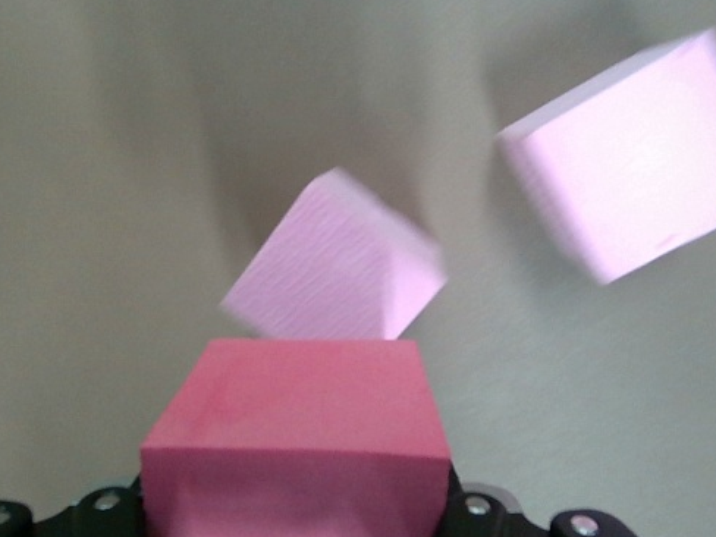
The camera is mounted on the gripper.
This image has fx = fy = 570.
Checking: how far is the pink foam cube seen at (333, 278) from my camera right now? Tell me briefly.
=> 20.7 centimetres or so.
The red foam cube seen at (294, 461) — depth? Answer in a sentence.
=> That's 11.0 centimetres.
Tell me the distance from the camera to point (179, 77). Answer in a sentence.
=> Its depth is about 25.4 centimetres.
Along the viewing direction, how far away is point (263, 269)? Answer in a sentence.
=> I'd estimate 20.9 centimetres.
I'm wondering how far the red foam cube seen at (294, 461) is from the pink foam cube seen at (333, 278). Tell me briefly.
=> ~10.3 centimetres
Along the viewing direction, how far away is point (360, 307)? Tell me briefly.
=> Roughly 20.9 centimetres.
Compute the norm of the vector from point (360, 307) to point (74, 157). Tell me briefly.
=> Close to 16.4 centimetres.
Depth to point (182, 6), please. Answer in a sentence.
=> Its depth is about 24.6 centimetres.
